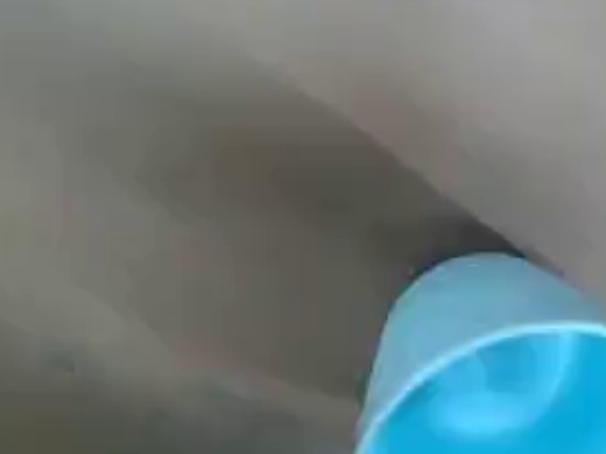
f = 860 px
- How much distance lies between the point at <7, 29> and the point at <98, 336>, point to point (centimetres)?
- About 8.2 cm.
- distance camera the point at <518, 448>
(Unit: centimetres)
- About 22.7 cm.
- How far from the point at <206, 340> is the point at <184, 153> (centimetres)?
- About 5.2 cm.
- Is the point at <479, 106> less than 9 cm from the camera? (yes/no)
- No.
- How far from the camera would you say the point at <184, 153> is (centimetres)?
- About 22.3 cm.
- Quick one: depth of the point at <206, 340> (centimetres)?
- About 23.6 cm.
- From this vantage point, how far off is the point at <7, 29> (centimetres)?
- About 21.7 cm.
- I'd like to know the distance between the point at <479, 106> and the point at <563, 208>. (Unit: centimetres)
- About 3.6 cm.
